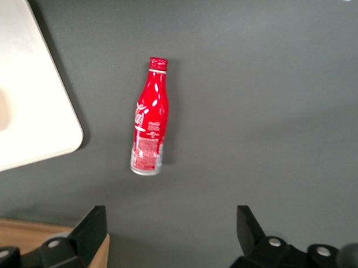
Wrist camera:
> What is the distance between point [248, 30] and the coke bottle at [151, 125], measured point to point? Measure in mm.
214 mm
> which is deeper point [304, 167] or point [248, 30]
point [304, 167]
> Tell me how far into the scene the coke bottle at [151, 125] sits, measured from the camera. Measure in mm.
336 mm
> Depth-wise, point [12, 33] or point [309, 217]: which comes first?
point [12, 33]
